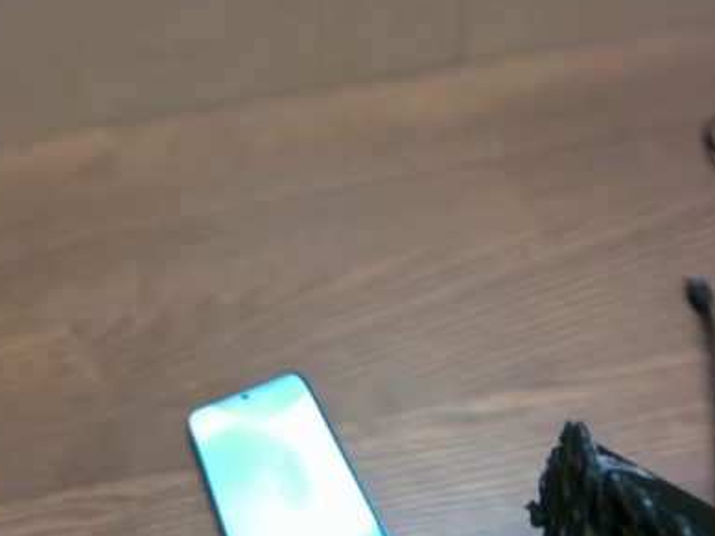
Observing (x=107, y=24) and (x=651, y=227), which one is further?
(x=107, y=24)

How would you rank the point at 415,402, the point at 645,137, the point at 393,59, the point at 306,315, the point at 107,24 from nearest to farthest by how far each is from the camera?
the point at 415,402, the point at 306,315, the point at 107,24, the point at 645,137, the point at 393,59

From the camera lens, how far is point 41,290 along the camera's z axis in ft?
1.359

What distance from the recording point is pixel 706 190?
0.501 meters

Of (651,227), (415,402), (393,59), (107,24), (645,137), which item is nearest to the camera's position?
(415,402)

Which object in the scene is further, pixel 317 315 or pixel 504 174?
pixel 504 174

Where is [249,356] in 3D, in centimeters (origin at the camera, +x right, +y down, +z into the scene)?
(-7.0, 5.7, 38.0)

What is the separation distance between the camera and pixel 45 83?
52.1 cm

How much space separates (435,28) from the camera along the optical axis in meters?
0.611

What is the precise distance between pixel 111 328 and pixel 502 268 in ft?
0.903

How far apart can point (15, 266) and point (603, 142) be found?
0.498 meters

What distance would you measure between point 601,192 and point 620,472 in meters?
0.447

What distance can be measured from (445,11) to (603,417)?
41.8 centimetres

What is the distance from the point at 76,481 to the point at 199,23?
0.406 m

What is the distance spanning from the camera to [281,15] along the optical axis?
0.551 meters

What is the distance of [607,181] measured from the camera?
0.507 metres

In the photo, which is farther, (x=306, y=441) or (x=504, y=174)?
(x=504, y=174)

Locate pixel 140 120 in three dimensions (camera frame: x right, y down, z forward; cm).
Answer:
(-21.6, -14.7, 57.1)

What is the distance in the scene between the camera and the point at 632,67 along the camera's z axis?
2.084ft

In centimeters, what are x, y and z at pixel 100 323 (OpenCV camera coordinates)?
(-17.8, 3.9, 39.5)

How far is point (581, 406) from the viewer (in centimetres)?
36.4

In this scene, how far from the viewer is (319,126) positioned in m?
0.564

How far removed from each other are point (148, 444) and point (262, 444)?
0.225 feet
